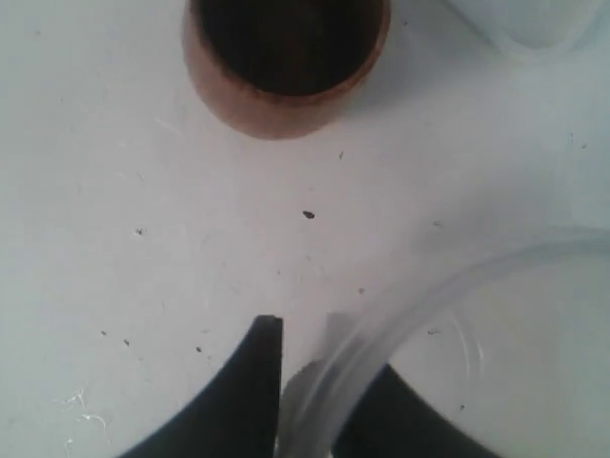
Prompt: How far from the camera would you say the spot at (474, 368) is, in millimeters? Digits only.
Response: 237

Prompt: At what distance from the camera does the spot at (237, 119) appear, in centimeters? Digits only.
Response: 21.5

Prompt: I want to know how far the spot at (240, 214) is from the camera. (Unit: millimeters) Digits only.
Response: 242

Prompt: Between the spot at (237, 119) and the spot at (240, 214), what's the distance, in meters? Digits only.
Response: 0.049

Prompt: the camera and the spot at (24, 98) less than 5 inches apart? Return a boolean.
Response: false

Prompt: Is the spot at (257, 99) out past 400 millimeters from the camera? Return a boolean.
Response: false

